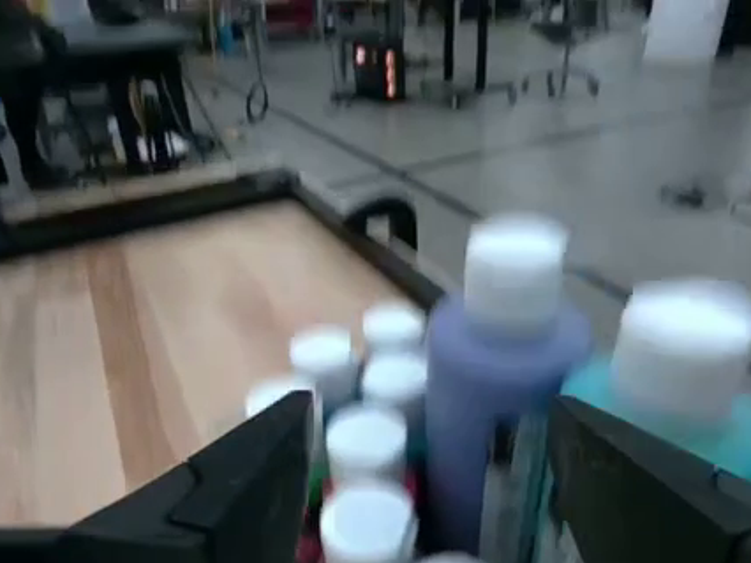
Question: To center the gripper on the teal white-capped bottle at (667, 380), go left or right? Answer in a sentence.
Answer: To grasp the teal white-capped bottle at (667, 380), the jaws have to slide right.

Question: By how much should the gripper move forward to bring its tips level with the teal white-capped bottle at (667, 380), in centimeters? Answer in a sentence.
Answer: Only counting the approach direction, the teal white-capped bottle at (667, 380) is forward of the fingertip plane by 1.8 centimeters.

